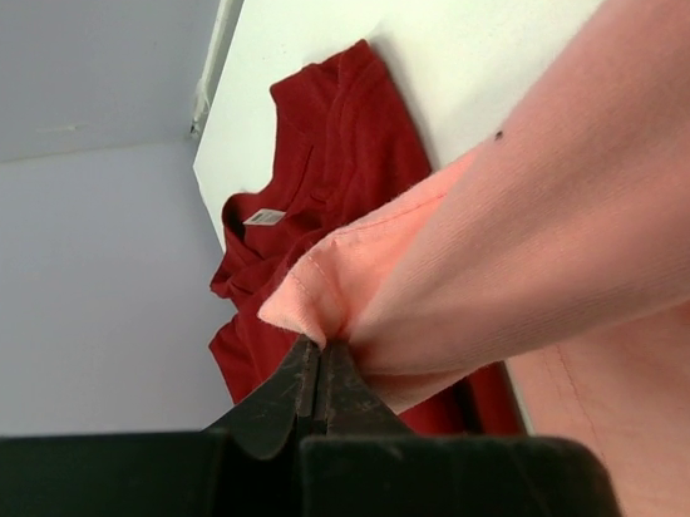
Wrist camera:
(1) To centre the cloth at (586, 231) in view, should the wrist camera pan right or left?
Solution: right
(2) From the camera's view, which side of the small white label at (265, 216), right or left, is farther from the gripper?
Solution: left
